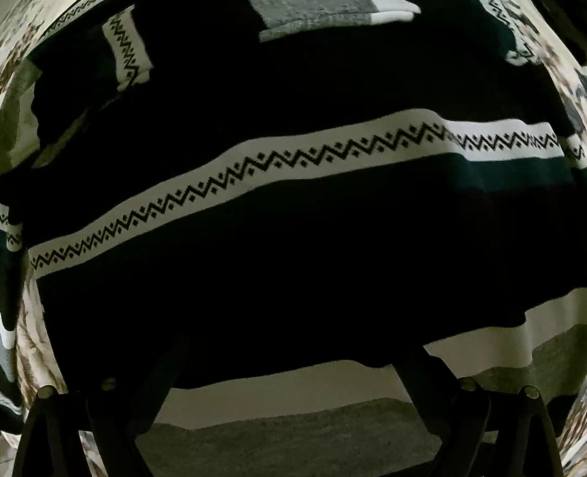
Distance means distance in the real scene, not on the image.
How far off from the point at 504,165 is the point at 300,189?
0.215 m

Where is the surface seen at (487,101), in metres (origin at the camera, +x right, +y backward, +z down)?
(0.218, -0.205, -0.159)

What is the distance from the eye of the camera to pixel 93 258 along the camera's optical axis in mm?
250

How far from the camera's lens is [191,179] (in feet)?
0.779

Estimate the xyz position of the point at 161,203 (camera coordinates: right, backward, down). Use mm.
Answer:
(-132, -241, -37)

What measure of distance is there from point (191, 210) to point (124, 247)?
0.304 feet

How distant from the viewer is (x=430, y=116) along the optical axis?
20.7cm

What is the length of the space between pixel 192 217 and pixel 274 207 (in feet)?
0.260

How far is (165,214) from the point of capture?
0.789ft

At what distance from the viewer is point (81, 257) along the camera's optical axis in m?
0.251

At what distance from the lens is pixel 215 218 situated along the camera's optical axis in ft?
0.764

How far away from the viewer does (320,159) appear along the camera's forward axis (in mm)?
224

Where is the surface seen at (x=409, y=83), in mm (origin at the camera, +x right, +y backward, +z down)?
(116, -213, -157)

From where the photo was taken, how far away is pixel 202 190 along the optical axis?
23.6cm

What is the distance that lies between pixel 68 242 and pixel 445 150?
17.40 inches

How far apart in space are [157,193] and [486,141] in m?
0.341

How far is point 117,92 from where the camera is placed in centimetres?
23.0

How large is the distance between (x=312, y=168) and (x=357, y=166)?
39 mm
